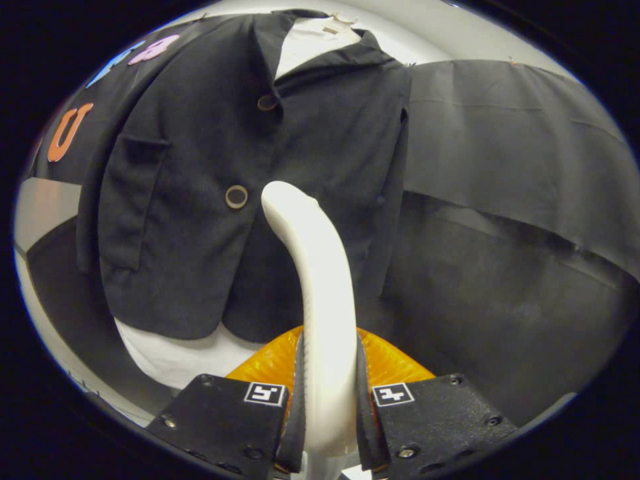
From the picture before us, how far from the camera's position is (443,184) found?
0.45 meters

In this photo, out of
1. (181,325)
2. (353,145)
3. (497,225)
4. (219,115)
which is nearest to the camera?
(219,115)

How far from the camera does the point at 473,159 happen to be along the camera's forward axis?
37.9 cm

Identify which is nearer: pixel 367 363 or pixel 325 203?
pixel 367 363

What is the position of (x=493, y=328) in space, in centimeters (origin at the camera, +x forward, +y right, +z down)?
(31.5, 37.8, 22.5)

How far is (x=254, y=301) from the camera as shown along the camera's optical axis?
231 mm

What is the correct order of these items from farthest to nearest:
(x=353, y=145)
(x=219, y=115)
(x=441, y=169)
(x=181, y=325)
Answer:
1. (x=441, y=169)
2. (x=353, y=145)
3. (x=181, y=325)
4. (x=219, y=115)

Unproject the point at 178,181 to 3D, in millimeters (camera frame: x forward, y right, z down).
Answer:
(169, -140, -66)

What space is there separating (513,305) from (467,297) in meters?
0.12

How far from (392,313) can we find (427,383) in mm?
565

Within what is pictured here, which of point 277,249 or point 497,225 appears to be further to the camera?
point 497,225

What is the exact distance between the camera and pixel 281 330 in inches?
9.74

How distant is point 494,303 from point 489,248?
0.460 ft

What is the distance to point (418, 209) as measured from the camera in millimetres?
517

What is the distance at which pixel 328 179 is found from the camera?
228mm

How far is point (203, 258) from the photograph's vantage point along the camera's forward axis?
0.19 metres

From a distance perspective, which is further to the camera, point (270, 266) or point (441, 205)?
point (441, 205)

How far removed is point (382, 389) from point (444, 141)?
612mm

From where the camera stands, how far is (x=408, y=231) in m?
0.54

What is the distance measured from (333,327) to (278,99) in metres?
0.24

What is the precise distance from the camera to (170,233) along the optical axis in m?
0.18

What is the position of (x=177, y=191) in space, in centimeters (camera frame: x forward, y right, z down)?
(17.1, -14.1, -5.4)

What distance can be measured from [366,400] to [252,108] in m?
0.27
